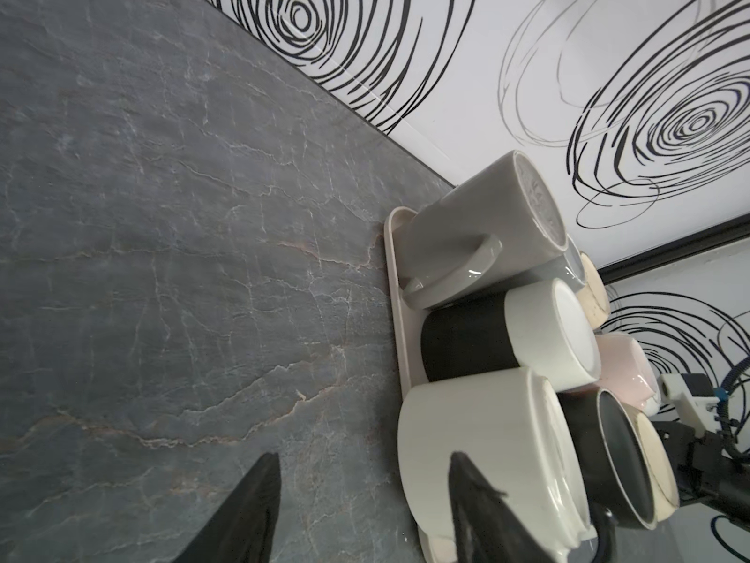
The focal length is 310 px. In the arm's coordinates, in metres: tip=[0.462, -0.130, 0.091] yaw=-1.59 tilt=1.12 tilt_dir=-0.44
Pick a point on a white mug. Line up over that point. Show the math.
White mug: pixel (491, 231)
Spot straight below the gripper: (248, 470)
Gap right in the image ≈ 0.109 m
Gap up in the image ≈ 0.132 m
Image right, in the arm's axes = (cos(yaw), sin(yaw)) = (cos(-1.59), sin(-1.59)) = (-0.019, -1.000)
Image up, in the arm's axes = (-sin(yaw), cos(yaw)) = (1.000, -0.019)
Move = gap right · image right + gap up · image up = 0.109 · (-0.019, -1.000) + 0.132 · (1.000, -0.019) = (0.130, -0.112) m
New position = tip + move = (0.462, -0.130) + (0.130, -0.112) = (0.592, -0.242) m
Distance to move = √(0.130² + (-0.112)²) = 0.172 m
Lined up before moving (within 0.02 m)? 0.172 ≥ 0.02, so no
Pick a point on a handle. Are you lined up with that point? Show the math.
Handle: pixel (422, 296)
Spot straight below the gripper: (248, 470)
Gap right in the image ≈ 0.109 m
Gap up in the image ≈ 0.110 m
Image right, in the arm's axes = (cos(yaw), sin(yaw)) = (cos(-1.59), sin(-1.59)) = (-0.019, -1.000)
Image up, in the arm's axes = (-sin(yaw), cos(yaw)) = (1.000, -0.019)
Move = gap right · image right + gap up · image up = 0.109 · (-0.019, -1.000) + 0.110 · (1.000, -0.019) = (0.108, -0.111) m
New position = tip + move = (0.462, -0.130) + (0.108, -0.111) = (0.570, -0.241) m
Distance to move = √(0.108² + (-0.111)²) = 0.155 m
Lined up (within 0.02 m)? 0.155 ≥ 0.02, so no
